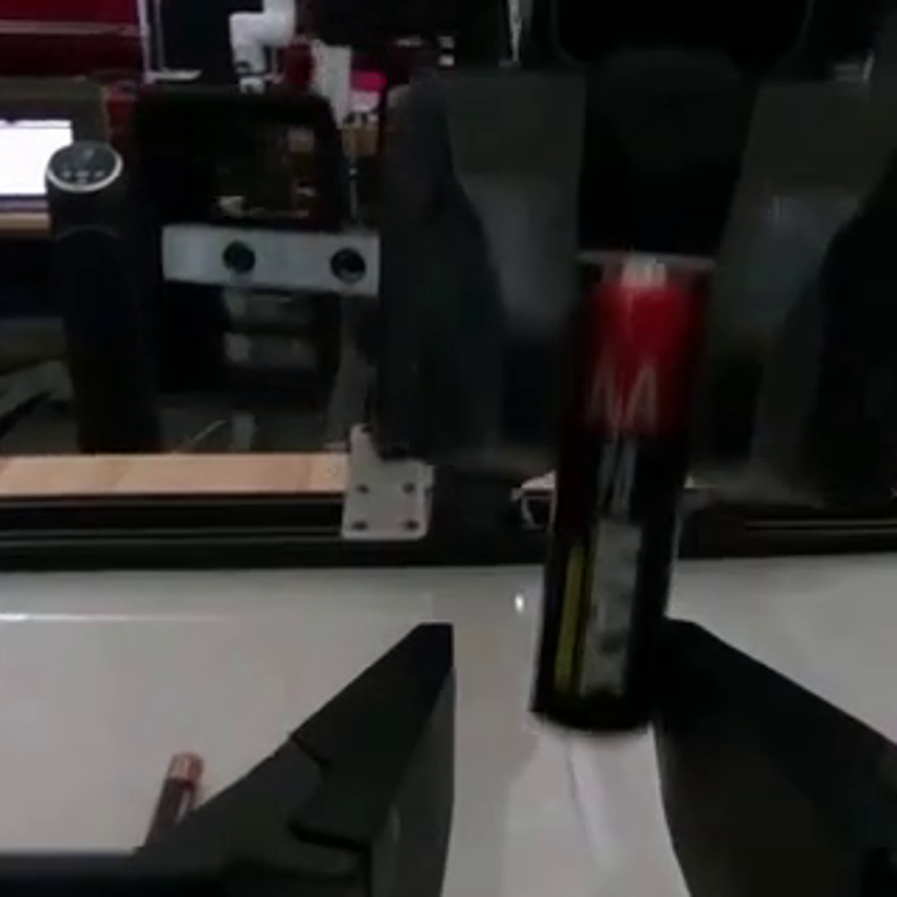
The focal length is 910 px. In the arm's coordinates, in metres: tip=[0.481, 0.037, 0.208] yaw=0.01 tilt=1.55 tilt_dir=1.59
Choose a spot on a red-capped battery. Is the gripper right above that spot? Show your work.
Red-capped battery: at (626, 441)
Going straight down, the gripper lands: below the picture
Offset right in the picture ≈ 0.004 m
Offset up in the picture ≈ -0.017 m, ignoring height (the point only appears above the landing spot because of the viewpoint)
Picture right, in the arm's axes = (cos(yaw), sin(yaw)) = (cos(0.01), sin(0.01)) = (1.000, 0.010)
Picture up, in the arm's axes = (-sin(yaw), cos(yaw)) = (-0.010, 1.000)
Move = offset right × picture right + offset up × picture up = 0.004 × (1.000, 0.010) + (-0.017) × (-0.010, 1.000) = (0.004, -0.017) m
Goal = tip + move = (0.481, 0.037) + (0.004, -0.017) = (0.485, 0.020) m
Distance to move = √(0.004² + (-0.017)²) = 0.017 m
Lined up (within 0.02 m)? 0.017 < 0.02, so yes
